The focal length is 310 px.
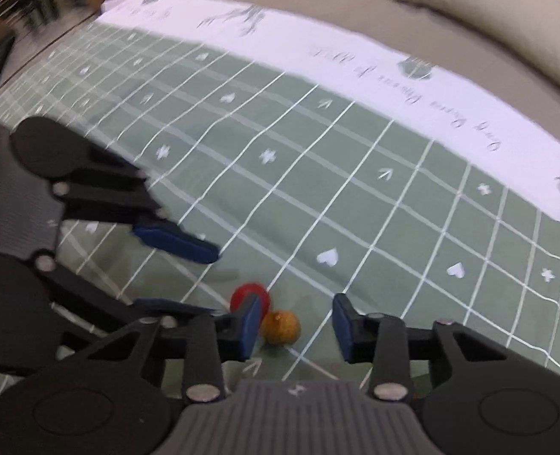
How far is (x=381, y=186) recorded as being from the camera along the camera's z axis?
0.882ft

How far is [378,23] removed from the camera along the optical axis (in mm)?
414

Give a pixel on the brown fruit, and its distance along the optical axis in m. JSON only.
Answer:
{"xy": [281, 328], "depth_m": 0.200}

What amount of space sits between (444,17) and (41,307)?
0.635m

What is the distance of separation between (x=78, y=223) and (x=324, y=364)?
0.252 metres

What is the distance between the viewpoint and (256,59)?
1.209 ft

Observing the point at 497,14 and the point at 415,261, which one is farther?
the point at 497,14

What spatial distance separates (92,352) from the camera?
6.8 centimetres

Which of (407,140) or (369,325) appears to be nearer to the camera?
(369,325)

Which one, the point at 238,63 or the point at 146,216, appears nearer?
the point at 146,216

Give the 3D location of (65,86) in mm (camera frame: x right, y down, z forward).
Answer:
(-340, -219, 382)

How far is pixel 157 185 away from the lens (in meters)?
0.278

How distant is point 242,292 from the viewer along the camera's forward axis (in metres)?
0.213

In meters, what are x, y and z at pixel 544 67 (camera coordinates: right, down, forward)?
(0.430, -0.264, 0.336)

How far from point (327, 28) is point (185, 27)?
0.756 feet

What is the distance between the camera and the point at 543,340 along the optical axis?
0.191 meters

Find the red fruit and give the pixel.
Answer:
[247,288]

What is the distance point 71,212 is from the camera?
0.426 ft

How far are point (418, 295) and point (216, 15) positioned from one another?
516 mm
